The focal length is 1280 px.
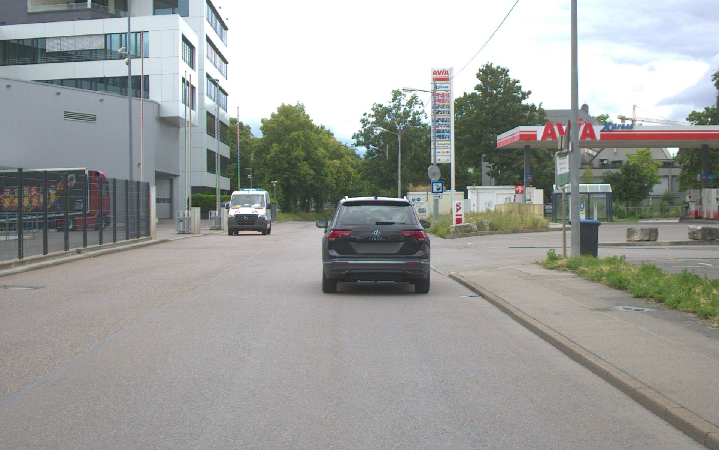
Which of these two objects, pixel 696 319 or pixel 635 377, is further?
pixel 696 319

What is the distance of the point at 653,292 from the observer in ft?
62.5

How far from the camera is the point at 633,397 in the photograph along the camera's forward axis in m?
10.3

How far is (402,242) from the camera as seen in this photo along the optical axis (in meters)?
20.3

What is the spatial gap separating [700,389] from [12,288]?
620 inches

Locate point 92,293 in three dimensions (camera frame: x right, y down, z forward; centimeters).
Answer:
(-445, 122, 2159)

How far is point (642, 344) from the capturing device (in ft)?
43.6

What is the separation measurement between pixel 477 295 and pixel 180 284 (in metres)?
6.07

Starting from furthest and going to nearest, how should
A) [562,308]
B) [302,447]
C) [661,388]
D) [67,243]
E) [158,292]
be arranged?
[67,243] > [158,292] > [562,308] > [661,388] > [302,447]

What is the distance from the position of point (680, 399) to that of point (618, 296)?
9882 mm

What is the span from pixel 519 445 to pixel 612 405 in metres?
1.95

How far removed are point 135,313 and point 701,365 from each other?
338 inches

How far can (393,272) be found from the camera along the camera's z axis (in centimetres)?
2031

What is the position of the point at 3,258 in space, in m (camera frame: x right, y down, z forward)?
(-7.51, 0.80, 27.23)

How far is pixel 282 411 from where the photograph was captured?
957 centimetres

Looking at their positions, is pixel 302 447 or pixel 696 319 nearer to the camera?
pixel 302 447

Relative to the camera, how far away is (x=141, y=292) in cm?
2213

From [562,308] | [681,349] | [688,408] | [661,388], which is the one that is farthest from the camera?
[562,308]

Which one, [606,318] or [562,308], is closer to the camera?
[606,318]

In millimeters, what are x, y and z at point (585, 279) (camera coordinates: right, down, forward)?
(4185, 1072, 23498)

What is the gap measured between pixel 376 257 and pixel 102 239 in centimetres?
1912

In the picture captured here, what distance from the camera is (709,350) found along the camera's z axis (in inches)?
499

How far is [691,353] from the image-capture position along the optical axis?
12424mm
